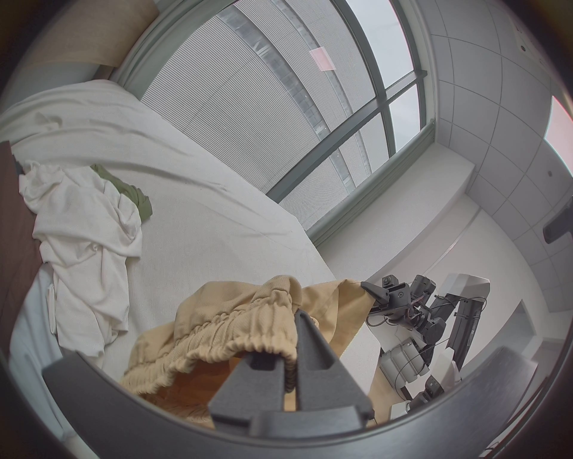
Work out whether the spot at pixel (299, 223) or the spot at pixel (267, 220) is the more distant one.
The spot at pixel (299, 223) is deeper.

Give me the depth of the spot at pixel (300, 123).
The depth is 116.7 cm.

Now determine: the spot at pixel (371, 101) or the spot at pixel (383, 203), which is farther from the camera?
The spot at pixel (383, 203) is deeper.

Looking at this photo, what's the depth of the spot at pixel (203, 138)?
Looks like 92.7 cm.

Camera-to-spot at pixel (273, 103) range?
96.7 cm.

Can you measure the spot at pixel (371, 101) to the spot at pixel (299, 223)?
Close to 153.3 cm.

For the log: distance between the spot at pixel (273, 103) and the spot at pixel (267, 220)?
Close to 90.7 cm.

